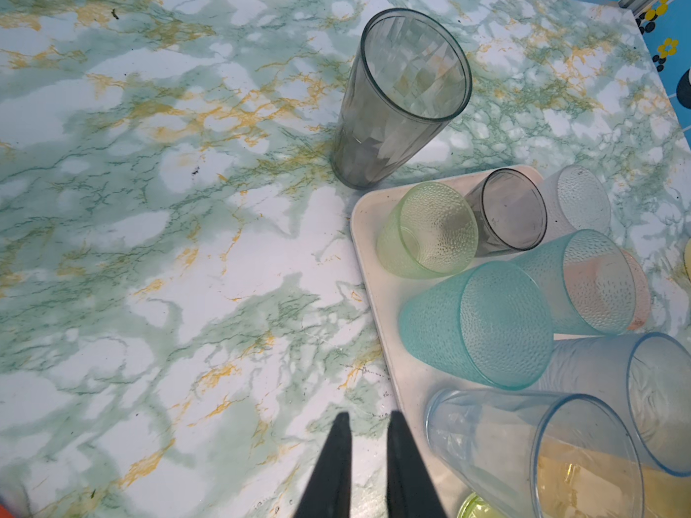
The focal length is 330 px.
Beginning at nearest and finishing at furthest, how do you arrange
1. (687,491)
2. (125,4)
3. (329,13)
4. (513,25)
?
1. (687,491)
2. (125,4)
3. (329,13)
4. (513,25)

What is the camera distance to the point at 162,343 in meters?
0.268

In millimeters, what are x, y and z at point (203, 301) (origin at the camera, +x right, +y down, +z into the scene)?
(-114, 31, 281)

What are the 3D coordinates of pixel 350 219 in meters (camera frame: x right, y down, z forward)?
(0.007, -0.037, 0.317)

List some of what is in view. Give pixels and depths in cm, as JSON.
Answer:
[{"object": "worktop", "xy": [79, 221], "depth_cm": 26.9}]

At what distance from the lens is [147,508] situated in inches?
9.76

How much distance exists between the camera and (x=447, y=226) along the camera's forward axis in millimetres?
260

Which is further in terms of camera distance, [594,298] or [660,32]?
[660,32]

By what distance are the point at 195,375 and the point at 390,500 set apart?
0.736 feet

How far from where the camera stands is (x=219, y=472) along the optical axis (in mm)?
262

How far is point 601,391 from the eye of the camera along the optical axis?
21.9 cm

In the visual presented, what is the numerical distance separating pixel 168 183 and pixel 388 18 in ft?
0.706

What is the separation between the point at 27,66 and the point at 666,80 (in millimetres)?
950

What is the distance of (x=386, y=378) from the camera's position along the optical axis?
30.9 centimetres

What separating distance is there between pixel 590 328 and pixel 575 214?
117 mm

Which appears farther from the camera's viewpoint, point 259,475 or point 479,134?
point 479,134

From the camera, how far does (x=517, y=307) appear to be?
8.77 inches

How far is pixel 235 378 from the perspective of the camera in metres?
0.277
